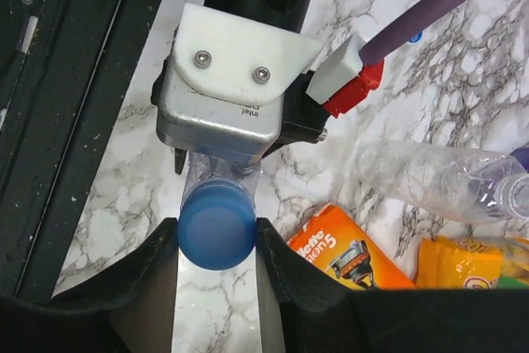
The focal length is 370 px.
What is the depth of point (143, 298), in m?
0.08
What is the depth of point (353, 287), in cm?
43.5
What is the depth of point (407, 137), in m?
0.45
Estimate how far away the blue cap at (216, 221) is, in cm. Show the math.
True span ≈ 3.5 cm
Edge pixels: (216, 179), (216, 269)
Apparent span = 269 - 179 = 90 px
Distance from the camera = focal length × true span / apparent span = 370 × 3.5 / 90 = 14.4 cm
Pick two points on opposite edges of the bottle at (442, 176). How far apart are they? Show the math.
True span ≈ 5.8 cm
Edge pixels: (438, 214), (446, 147)
Apparent span = √((446 - 438)² + (214 - 147)²) = 67 px
